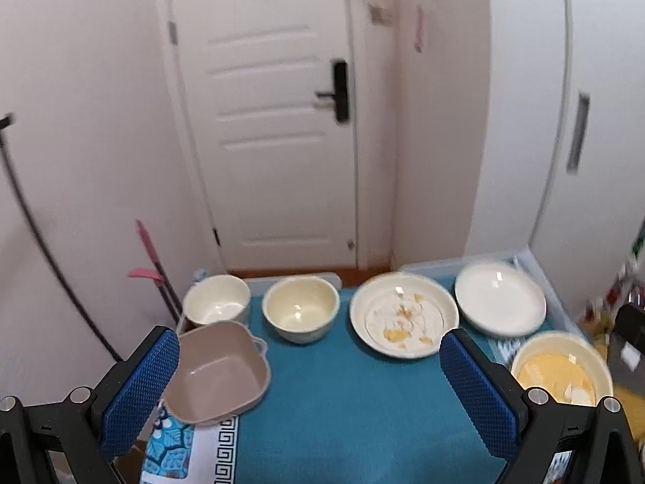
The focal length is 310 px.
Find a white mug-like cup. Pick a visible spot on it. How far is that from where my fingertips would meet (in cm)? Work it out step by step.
Where the fingertips would meet: pixel (309, 324), depth ≈ 13.1 cm
White mug-like cup: pixel (217, 300), depth ≈ 46.3 cm
Forward = object depth − fingertip depth = 46.3 − 13.1 = 33.2 cm
Right of the fingertips ≈ -14.3 cm
Down from the fingertips ≈ 5.2 cm
Distance = √(forward² + right² + down²) = √(33.2² + (-14.3)² + 5.2²) = 36.5 cm
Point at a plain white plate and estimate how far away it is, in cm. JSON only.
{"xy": [500, 299], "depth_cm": 42.2}
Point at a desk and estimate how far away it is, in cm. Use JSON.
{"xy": [342, 417], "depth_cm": 30.9}
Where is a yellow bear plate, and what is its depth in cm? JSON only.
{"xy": [561, 374], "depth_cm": 28.4}
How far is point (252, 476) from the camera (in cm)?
25.4
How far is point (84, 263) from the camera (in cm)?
59.1
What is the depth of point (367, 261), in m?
1.496
